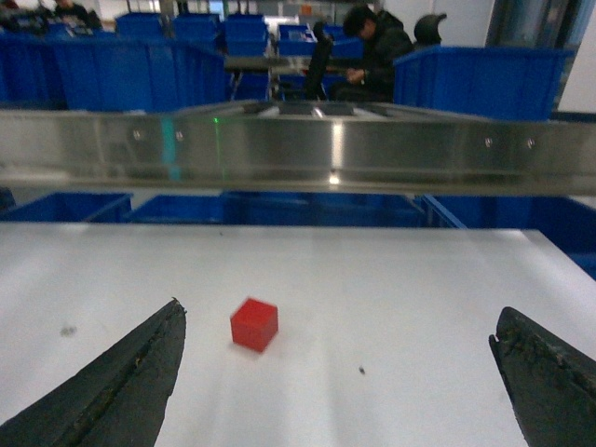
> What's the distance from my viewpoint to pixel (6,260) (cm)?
approximately 50 centimeters
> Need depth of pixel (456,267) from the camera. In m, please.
approximately 0.51 meters
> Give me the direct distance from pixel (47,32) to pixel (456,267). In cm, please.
approximately 118 centimeters
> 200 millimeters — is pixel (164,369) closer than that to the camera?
yes
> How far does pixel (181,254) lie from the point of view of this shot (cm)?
approximately 52 centimeters
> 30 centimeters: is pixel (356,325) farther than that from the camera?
yes
